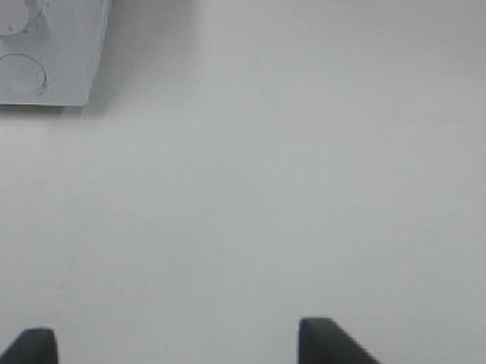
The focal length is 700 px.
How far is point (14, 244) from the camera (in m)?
0.449
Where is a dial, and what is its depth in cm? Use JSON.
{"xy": [4, 4], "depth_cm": 44.0}
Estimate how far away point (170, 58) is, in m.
0.582
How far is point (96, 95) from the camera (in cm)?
55.1
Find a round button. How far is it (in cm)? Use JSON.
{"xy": [20, 72], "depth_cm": 49.9}
